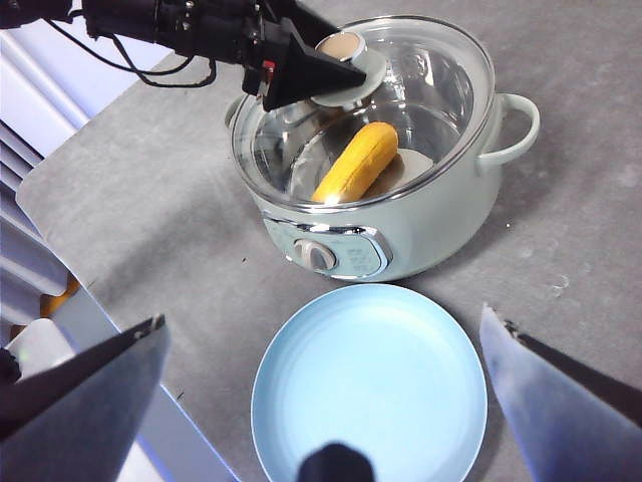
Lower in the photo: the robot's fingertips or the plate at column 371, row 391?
the plate at column 371, row 391

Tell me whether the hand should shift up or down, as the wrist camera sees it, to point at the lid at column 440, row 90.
up

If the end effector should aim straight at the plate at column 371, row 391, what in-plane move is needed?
right 3.7 centimetres, down 19.3 centimetres

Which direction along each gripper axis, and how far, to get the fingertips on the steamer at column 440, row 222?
right 9.4 centimetres, down 5.1 centimetres, forward 24.1 centimetres

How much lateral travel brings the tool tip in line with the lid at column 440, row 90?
right 11.1 centimetres

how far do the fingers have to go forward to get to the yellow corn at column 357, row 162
32.2 centimetres

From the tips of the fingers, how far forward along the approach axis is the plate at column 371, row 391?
20.4 centimetres

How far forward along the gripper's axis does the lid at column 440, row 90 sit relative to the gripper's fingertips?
35.5 centimetres

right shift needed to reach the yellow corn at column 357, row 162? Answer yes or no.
yes

